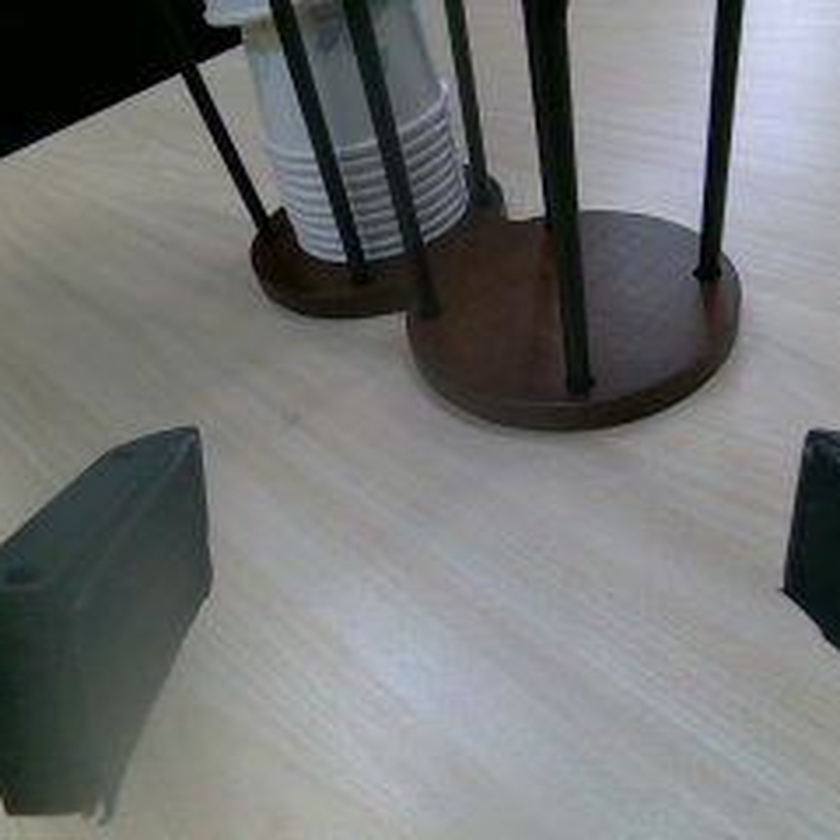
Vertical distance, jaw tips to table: 7.5 cm
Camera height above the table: 15.6 cm
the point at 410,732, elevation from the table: 0.0 cm
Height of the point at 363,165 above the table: 5.0 cm
